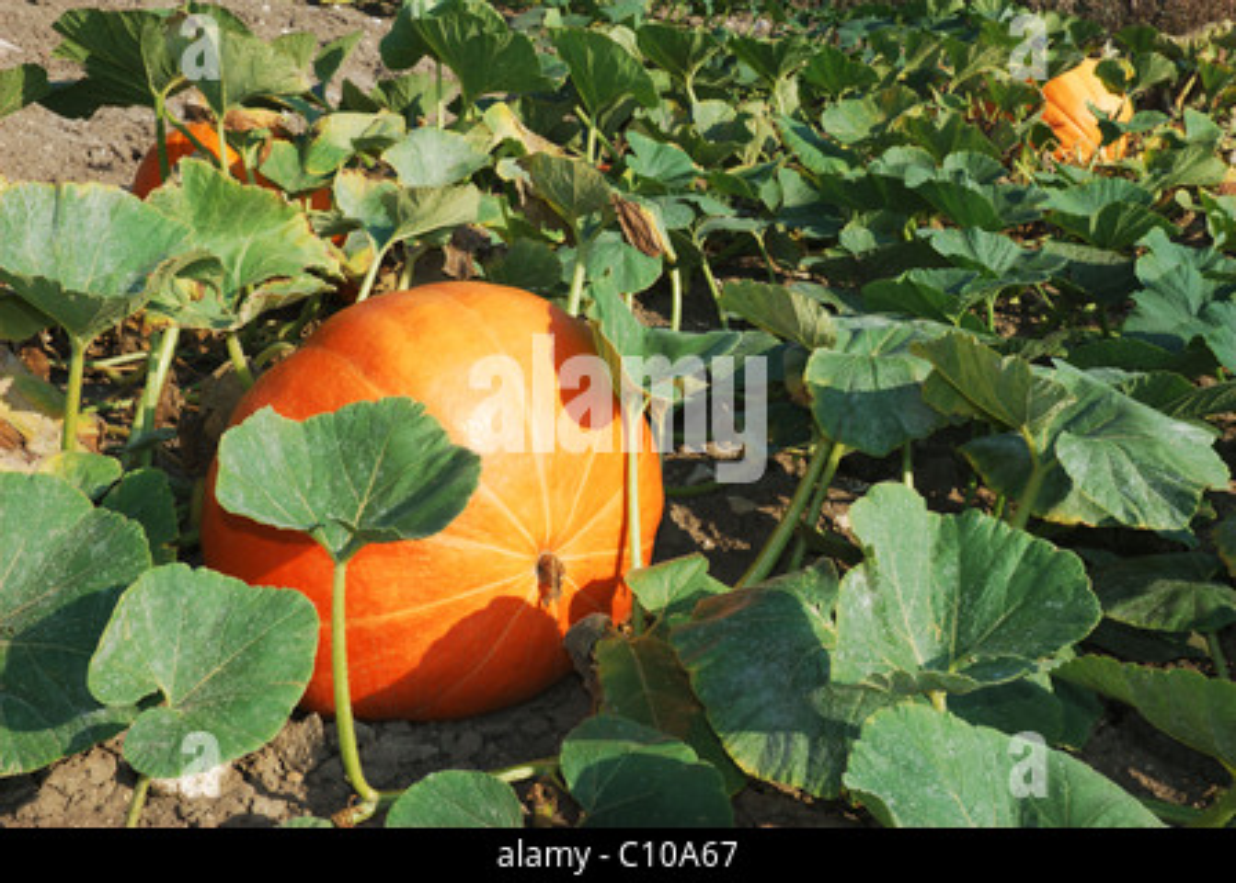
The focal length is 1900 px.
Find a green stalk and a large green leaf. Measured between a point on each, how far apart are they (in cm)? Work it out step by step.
Green stalk: pixel (346, 699), depth: about 192.6 cm
Large green leaf: pixel (978, 779), depth: about 173.1 cm
Gap in the image plane: about 60.5 cm
Depth gap = 192.6 - 173.1 = 19.5 cm
Distance = sqrt(gap in the image plane^2 + depth gap^2) = sqrt(60.5^2 + 19.5^2) = 63.6 cm
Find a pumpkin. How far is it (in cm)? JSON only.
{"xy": [506, 531], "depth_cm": 215.5}
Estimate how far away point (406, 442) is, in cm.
196.0
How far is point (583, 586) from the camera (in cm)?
222.9
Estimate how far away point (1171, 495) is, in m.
1.99
